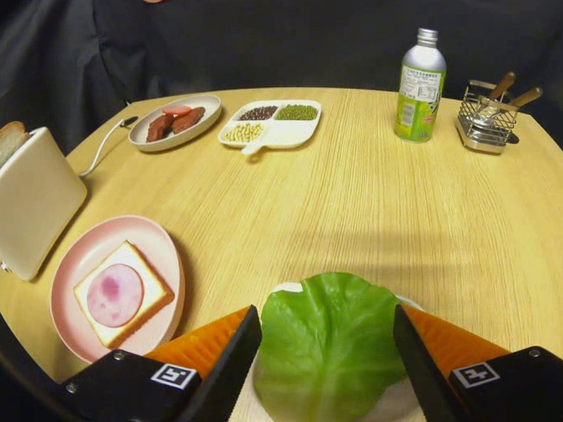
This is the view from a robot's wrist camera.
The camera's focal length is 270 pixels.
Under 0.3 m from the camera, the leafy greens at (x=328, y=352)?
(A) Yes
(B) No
(A) Yes
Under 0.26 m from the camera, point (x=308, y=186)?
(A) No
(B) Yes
(A) No
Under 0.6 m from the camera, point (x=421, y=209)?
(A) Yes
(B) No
(A) Yes
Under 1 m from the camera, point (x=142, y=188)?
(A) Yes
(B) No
(A) Yes
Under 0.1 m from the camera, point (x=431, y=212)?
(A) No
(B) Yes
(A) No
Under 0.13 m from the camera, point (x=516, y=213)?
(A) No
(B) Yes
(A) No
